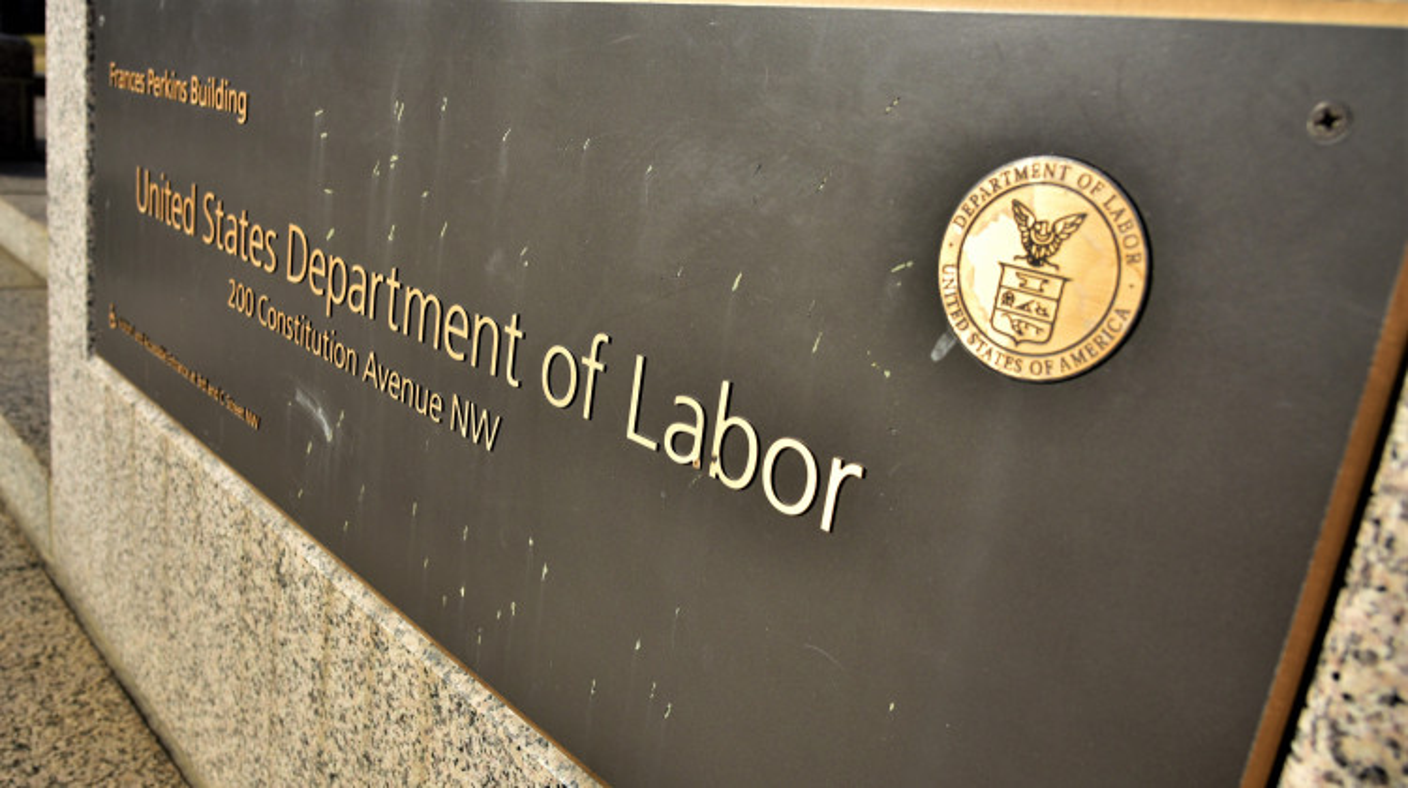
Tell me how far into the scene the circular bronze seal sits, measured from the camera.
Approximately 127 cm
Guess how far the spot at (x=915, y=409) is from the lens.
Approximately 142 cm
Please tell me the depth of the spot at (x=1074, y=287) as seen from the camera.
Approximately 126 cm
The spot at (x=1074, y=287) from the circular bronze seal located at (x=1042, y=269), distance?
Approximately 3 cm
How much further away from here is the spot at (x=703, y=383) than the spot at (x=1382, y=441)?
Approximately 47 cm
